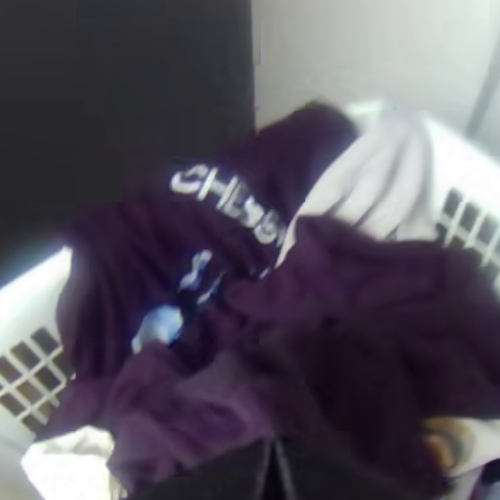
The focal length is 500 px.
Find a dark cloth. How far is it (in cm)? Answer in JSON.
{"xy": [217, 207], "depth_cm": 39.3}
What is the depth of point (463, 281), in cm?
43.1
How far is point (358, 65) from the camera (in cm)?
73.2
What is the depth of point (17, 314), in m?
0.353
